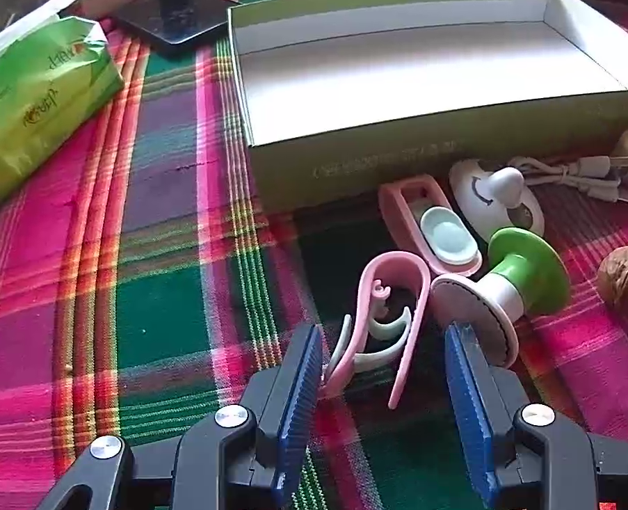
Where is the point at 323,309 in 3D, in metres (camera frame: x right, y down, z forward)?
(0.003, 0.018, 0.146)

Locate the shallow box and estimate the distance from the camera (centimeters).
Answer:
(438,142), 15.8 centimeters

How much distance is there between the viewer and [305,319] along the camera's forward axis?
0.474 ft

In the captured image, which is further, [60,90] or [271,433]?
[60,90]

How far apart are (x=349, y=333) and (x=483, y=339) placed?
1.65 inches

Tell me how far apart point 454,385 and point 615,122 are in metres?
0.170

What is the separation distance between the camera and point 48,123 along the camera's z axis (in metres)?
0.204

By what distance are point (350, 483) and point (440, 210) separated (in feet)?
0.298

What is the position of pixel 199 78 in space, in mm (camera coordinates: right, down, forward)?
(-74, -107, 245)

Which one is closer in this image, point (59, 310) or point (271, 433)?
point (271, 433)

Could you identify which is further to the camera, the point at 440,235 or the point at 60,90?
the point at 60,90

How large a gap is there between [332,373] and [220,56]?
0.732 ft

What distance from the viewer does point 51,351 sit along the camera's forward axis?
0.474ft

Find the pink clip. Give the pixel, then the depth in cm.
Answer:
(382, 322), 13.2 cm

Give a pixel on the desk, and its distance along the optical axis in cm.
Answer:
(35, 281), 16.5 cm

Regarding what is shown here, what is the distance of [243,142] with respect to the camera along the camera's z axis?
202 millimetres

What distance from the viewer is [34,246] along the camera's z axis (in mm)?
177

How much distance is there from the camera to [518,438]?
0.234ft

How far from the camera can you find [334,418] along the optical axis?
123mm

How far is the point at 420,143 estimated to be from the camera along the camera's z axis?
0.511 ft
